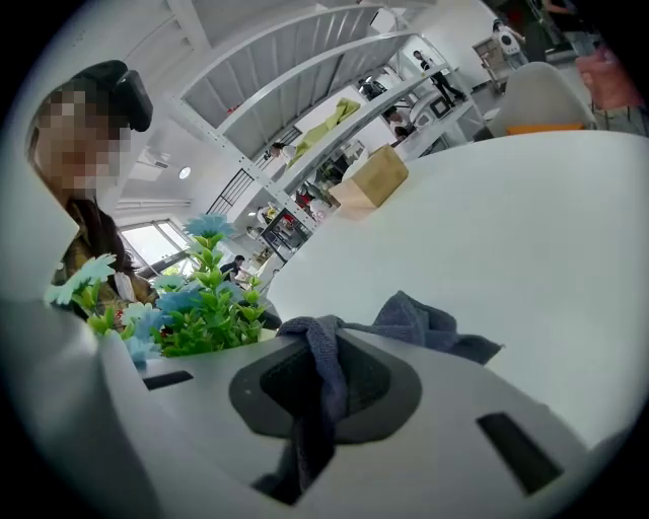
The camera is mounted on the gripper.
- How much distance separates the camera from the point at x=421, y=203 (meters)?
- Looks like 0.211 m.
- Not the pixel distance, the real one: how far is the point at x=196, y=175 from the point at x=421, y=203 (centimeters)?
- Roughly 866.5 cm in a straight line.
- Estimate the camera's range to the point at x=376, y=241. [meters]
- Looks like 0.241 m.
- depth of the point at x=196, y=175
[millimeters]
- Close to 5154 mm.
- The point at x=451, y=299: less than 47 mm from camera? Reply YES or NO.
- NO
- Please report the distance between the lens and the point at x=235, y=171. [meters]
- 5.771 m or so.
